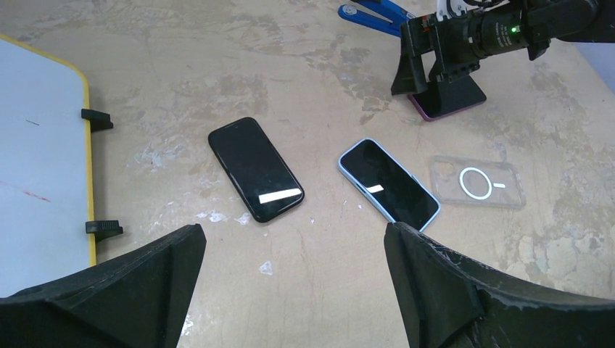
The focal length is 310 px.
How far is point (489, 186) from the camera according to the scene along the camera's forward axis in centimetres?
48.4

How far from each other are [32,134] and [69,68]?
117 mm

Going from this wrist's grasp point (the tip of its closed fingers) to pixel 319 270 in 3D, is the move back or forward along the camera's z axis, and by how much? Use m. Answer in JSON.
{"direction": "forward", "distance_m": 0.239}

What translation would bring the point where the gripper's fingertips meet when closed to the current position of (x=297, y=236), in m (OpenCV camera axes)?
(-0.011, 0.052, 0.253)

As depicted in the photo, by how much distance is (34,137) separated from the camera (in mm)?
328

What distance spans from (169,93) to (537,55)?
1.612ft

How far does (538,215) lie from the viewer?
0.48 m

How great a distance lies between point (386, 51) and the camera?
578 mm

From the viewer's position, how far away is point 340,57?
1.813 feet

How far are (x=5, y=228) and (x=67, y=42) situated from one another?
33.5cm

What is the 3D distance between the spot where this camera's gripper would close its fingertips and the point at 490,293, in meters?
0.09

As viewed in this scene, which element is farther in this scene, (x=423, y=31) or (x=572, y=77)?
(x=572, y=77)

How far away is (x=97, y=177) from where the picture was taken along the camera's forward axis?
391mm

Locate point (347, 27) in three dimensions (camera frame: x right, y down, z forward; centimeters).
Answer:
(6.6, -28.5, 59.0)

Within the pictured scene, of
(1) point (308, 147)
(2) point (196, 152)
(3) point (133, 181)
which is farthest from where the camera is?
(1) point (308, 147)

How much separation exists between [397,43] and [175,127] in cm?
43.2

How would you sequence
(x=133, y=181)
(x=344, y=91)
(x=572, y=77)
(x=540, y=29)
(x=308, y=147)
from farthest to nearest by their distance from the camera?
(x=572, y=77), (x=344, y=91), (x=308, y=147), (x=133, y=181), (x=540, y=29)

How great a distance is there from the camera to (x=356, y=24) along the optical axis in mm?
599

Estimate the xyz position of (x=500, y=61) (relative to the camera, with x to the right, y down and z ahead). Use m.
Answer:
(0.380, -0.232, 0.622)

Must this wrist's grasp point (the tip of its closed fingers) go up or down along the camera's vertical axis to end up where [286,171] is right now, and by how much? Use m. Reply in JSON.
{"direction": "up", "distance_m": 0.033}

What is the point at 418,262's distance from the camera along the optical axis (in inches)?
4.32

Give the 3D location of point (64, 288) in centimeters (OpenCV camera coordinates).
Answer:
(-5.9, 2.6, 7.3)

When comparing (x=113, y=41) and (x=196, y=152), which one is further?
(x=113, y=41)

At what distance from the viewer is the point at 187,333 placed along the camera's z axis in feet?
1.10

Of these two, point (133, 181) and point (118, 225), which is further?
point (133, 181)

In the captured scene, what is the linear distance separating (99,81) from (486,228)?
0.60 meters
